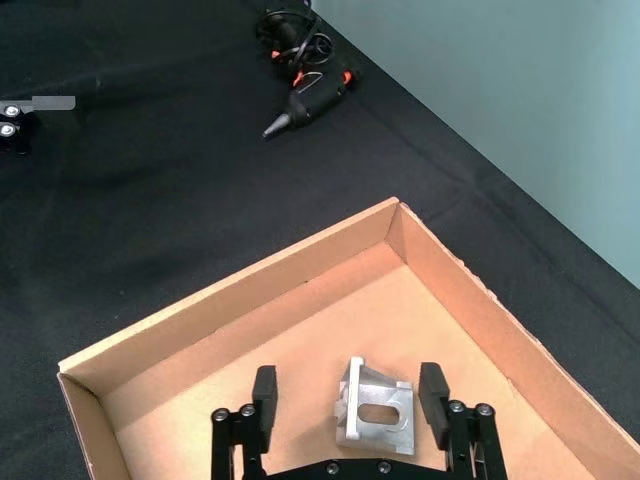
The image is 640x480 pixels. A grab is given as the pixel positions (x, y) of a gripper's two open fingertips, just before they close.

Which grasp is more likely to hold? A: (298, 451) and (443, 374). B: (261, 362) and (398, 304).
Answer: A

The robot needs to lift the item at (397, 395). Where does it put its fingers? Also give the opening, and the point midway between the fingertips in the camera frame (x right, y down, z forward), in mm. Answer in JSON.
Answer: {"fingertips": [[316, 405], [383, 411]], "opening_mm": 34, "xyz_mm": [15, 84, 196]}

